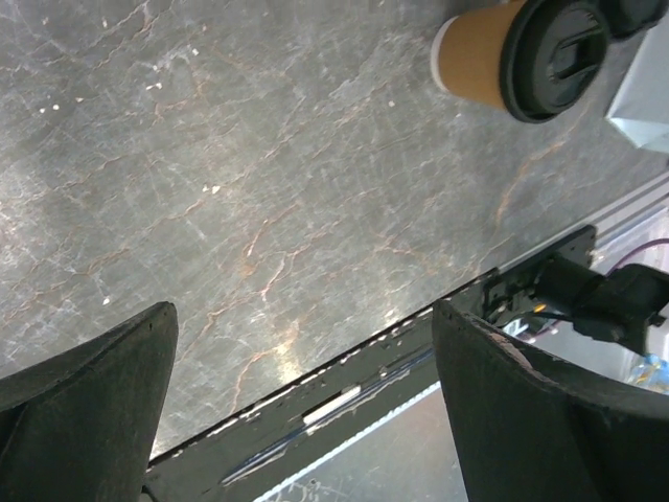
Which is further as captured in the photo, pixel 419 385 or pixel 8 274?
pixel 419 385

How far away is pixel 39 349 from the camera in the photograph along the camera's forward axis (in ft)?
0.972

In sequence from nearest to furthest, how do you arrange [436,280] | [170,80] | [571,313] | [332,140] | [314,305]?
[170,80]
[332,140]
[314,305]
[436,280]
[571,313]

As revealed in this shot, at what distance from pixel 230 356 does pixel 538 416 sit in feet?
1.093

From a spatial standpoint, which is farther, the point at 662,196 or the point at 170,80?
the point at 662,196

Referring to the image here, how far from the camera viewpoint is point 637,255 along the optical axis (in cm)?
72.6

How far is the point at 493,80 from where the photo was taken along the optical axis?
31.9 cm

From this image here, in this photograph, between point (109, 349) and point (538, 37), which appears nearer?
point (109, 349)

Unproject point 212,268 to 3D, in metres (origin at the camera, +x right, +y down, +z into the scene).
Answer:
(-0.095, 0.013, 0.345)

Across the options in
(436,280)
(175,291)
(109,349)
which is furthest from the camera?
(436,280)

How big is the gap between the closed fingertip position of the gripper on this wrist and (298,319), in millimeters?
265

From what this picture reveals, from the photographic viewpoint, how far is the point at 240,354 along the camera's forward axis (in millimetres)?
390

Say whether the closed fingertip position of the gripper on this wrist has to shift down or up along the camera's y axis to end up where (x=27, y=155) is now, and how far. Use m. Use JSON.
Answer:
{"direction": "up", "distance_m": 0.075}

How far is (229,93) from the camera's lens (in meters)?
0.302

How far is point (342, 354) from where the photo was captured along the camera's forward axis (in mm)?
460

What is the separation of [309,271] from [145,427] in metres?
0.282

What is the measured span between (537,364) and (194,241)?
0.278 meters

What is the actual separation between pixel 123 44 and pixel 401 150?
0.233 metres

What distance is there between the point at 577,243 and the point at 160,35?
0.552 meters

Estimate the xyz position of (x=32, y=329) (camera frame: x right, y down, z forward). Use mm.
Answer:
(-202, 53, 289)

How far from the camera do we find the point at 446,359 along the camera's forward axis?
0.133m

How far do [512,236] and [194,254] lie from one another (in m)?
0.371

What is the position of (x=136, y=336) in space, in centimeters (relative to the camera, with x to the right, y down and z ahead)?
(-5.0, 2.1, 11.0)

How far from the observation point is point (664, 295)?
1.538 ft

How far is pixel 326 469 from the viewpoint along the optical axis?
509 mm

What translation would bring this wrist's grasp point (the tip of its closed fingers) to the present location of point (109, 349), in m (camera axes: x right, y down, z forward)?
(-0.039, 0.003, -0.052)

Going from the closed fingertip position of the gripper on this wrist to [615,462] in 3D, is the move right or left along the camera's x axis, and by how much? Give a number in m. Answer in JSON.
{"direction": "right", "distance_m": 0.048}
